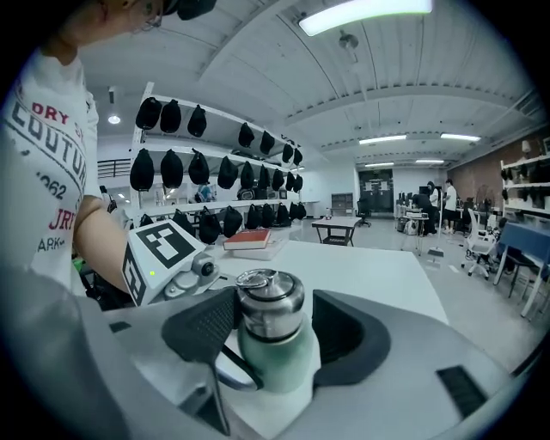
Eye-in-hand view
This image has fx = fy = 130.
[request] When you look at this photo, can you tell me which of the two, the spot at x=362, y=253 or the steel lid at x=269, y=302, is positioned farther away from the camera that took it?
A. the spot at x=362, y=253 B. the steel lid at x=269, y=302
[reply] A
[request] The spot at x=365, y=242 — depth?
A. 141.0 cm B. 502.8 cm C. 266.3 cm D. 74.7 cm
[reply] C
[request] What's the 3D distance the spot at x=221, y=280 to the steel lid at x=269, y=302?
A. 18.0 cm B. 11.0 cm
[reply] B
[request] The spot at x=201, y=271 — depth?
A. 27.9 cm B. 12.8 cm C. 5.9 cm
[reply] B
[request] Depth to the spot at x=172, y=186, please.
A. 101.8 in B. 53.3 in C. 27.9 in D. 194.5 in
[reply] C
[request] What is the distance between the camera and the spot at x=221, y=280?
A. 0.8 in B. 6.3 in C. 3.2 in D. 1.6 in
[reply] B
